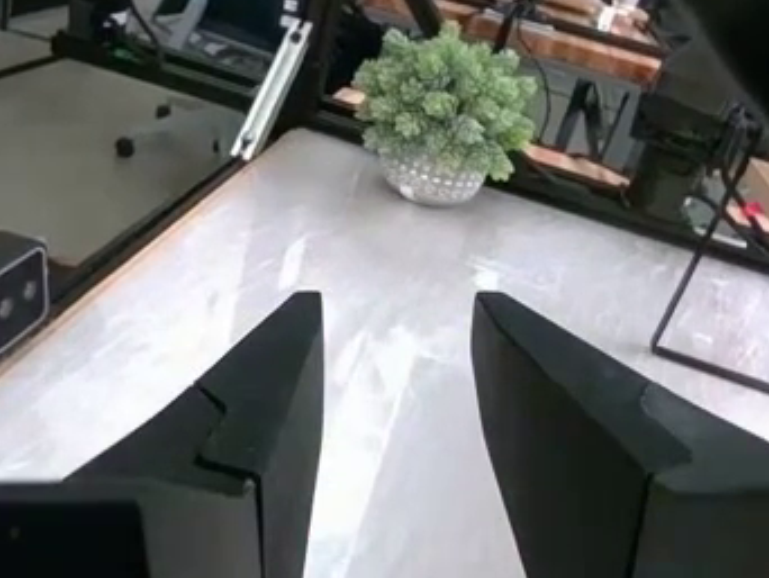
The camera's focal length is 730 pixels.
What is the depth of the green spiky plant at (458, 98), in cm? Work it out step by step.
Physical size ≈ 14.3 cm
Edge pixels: (355, 76), (526, 113)
Size in the image = √((526 − 355)² + (113 − 76)²) = 175 px
Distance = focal length × physical size ÷ size in the image = 730 × 14.3 ÷ 175 = 59.7 cm
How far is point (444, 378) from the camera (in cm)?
42.2
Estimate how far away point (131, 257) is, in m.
0.46
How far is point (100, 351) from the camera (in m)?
0.38
